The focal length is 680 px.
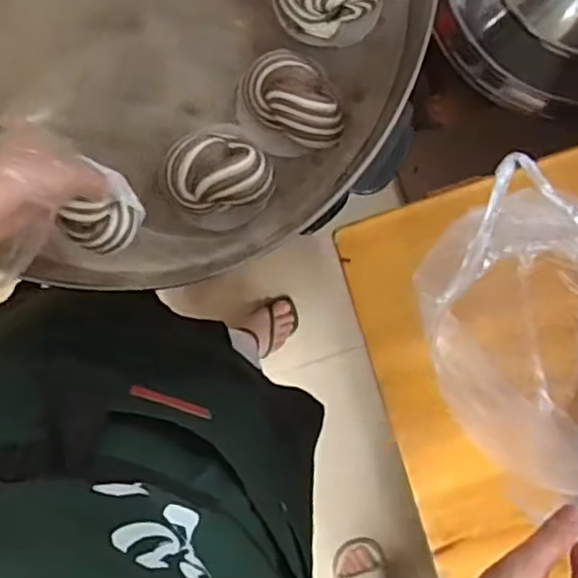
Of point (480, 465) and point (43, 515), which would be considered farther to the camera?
point (480, 465)

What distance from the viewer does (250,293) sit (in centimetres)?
145.6

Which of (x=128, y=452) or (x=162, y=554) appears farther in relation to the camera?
(x=128, y=452)

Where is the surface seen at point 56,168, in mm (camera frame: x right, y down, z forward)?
(-168, -87, 485)

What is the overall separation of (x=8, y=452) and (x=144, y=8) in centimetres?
38.6

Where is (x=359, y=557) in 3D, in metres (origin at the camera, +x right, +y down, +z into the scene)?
(0.153, 0.583, 1.513)

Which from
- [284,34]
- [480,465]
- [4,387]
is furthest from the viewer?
[480,465]

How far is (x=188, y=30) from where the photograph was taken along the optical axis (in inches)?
23.45

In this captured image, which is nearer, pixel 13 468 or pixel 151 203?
pixel 13 468

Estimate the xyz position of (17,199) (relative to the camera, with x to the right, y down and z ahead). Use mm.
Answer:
(-180, -59, 444)

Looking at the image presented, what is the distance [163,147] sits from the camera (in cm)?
61.5

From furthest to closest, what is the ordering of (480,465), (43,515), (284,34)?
(480,465), (284,34), (43,515)

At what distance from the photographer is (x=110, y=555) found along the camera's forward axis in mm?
287

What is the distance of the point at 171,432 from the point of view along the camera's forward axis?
47.9cm

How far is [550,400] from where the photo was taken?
65.6cm

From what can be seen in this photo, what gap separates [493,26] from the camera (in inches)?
39.50

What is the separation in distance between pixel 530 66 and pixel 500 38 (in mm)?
62

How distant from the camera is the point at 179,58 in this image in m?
0.60

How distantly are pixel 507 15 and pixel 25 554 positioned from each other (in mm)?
977

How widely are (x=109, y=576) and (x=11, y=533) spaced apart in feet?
0.14

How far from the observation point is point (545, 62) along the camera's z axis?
1009mm

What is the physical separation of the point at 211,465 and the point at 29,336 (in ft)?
0.84

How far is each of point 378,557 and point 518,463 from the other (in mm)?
1053
